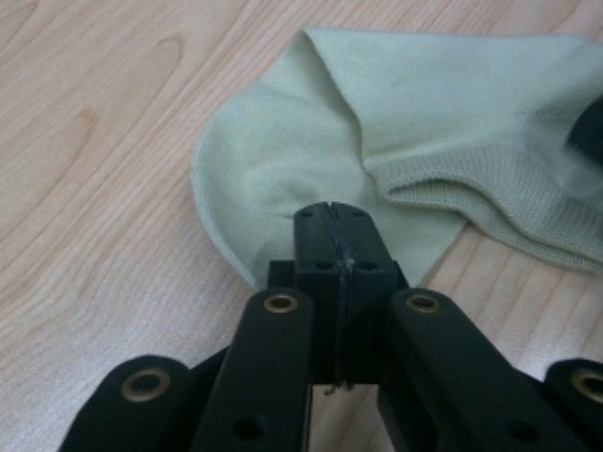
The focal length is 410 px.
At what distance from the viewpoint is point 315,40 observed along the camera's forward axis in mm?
122

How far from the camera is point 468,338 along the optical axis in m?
0.063

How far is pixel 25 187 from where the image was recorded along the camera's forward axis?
0.128 m

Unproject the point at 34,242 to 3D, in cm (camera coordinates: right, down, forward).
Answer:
(-8.0, 0.5, 12.0)

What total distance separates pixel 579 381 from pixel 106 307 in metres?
0.107

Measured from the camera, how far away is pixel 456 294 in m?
0.109

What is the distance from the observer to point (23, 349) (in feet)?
0.352

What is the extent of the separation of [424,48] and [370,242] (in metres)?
0.078

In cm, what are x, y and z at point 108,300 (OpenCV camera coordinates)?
(-5.4, 2.1, 11.2)

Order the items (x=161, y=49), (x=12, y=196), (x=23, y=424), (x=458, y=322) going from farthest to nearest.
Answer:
(x=161, y=49), (x=12, y=196), (x=23, y=424), (x=458, y=322)

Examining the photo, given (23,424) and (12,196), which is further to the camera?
(12,196)

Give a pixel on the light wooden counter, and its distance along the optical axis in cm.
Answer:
[32,189], 12.8 cm

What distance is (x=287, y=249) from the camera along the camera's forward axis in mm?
99

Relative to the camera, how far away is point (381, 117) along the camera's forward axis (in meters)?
0.115

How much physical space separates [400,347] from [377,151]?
5.8 centimetres

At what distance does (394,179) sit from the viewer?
0.102 m

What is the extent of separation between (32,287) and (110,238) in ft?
0.082

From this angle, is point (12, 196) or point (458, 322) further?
point (12, 196)

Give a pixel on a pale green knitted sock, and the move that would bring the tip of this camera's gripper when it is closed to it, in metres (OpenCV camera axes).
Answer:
(419,132), offset (0.026, -0.033, -0.001)
